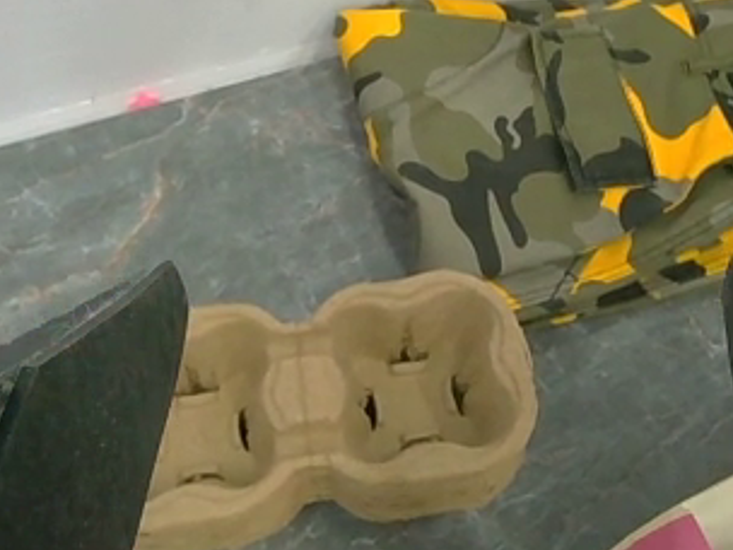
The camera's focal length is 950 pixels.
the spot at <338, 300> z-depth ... 47 centimeters
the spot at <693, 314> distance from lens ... 59 centimeters
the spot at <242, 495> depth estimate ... 43 centimeters
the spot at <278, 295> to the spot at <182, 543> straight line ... 18 centimeters
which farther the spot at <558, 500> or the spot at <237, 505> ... the spot at <558, 500>
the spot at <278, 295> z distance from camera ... 59 centimeters
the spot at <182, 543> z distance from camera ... 46 centimeters
